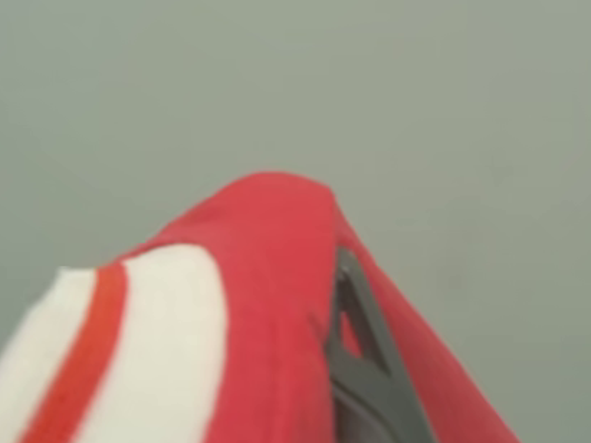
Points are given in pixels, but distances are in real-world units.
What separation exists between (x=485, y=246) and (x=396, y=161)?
0.099 metres

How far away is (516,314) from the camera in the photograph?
22.57 inches

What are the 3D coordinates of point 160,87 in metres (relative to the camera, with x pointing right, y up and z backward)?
(-0.111, 0.111, -0.586)

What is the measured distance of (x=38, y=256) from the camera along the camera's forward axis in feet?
2.177

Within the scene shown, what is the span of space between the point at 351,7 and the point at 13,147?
0.328m

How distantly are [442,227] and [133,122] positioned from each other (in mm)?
274

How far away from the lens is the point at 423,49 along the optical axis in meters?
0.529

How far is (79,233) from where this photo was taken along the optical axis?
0.646 metres

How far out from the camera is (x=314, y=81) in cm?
55.6

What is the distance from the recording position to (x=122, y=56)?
0.586 metres

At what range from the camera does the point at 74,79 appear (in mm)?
601

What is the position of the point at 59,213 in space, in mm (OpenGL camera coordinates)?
(-217, 8, -644)

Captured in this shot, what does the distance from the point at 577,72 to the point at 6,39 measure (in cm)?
46.2

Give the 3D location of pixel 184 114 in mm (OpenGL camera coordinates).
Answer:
(-91, 89, -588)

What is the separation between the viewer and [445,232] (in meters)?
0.567

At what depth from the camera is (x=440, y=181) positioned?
556 millimetres
